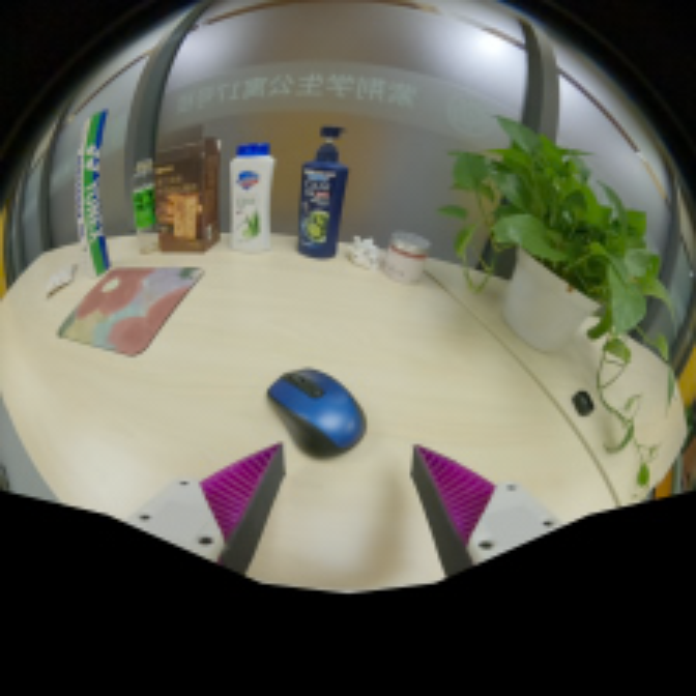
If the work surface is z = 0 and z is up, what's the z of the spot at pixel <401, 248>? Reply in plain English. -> Its height is 59 millimeters.
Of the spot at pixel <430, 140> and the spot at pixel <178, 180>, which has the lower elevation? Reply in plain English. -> It's the spot at pixel <178, 180>.
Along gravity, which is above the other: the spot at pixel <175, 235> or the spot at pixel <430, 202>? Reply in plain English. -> The spot at pixel <430, 202> is higher.
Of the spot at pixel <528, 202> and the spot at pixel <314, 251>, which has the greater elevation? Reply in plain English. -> It's the spot at pixel <528, 202>.
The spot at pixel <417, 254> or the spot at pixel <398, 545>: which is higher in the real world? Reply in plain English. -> The spot at pixel <417, 254> is higher.
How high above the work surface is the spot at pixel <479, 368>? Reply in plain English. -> Its height is 0 millimeters.
